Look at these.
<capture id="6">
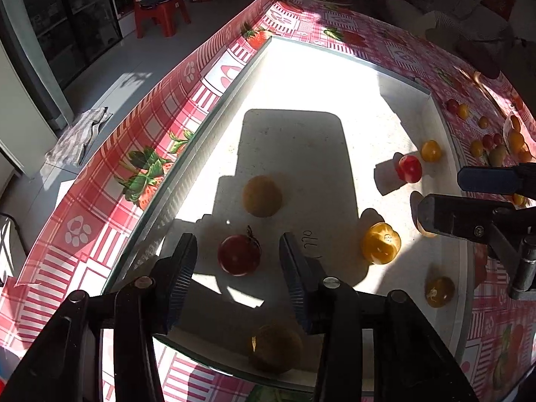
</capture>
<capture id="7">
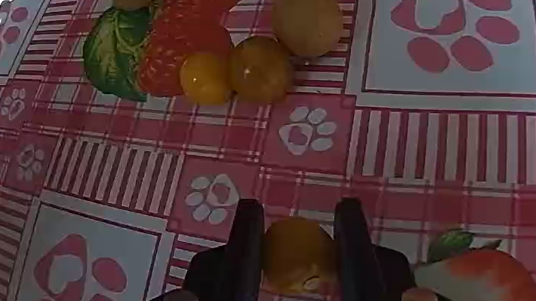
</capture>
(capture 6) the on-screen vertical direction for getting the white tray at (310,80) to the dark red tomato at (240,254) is down
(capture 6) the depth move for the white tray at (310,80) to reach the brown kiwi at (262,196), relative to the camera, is closer
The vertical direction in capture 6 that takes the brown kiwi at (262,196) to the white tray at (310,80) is up.
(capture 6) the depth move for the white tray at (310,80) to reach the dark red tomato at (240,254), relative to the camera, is closer
